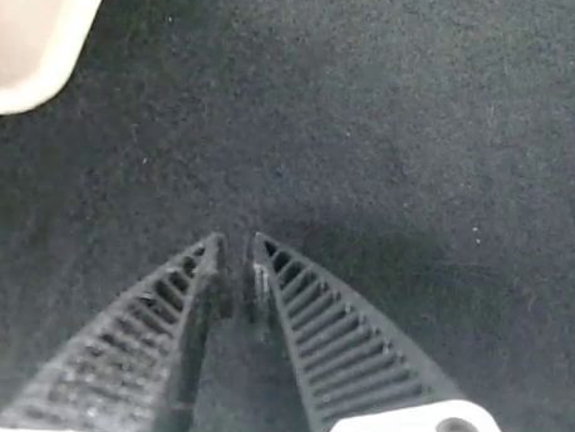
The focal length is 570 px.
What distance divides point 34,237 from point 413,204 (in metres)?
0.09

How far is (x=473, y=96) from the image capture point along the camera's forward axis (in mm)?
149

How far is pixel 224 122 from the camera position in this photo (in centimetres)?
14.5

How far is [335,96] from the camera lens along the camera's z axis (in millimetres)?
147

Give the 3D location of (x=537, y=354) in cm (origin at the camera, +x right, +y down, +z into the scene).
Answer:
(5.8, 3.2, 13.7)

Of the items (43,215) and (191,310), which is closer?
(191,310)

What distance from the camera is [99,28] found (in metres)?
0.15

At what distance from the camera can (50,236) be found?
0.452ft

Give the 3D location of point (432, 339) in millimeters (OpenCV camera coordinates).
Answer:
(34, 29, 137)

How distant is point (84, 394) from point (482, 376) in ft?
0.30

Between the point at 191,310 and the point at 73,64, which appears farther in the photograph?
the point at 73,64

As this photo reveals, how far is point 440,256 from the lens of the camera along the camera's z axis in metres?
0.14

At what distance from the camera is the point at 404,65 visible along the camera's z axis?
150mm

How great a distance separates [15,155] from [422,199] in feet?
0.34

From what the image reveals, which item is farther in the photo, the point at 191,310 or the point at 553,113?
the point at 553,113

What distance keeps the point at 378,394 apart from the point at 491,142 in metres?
0.08

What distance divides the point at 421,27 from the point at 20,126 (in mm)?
108

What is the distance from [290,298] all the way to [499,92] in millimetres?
83

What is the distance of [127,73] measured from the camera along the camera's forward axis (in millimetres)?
146

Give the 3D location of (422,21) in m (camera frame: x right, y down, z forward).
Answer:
(0.037, -0.053, 0.152)

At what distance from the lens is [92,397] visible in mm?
84
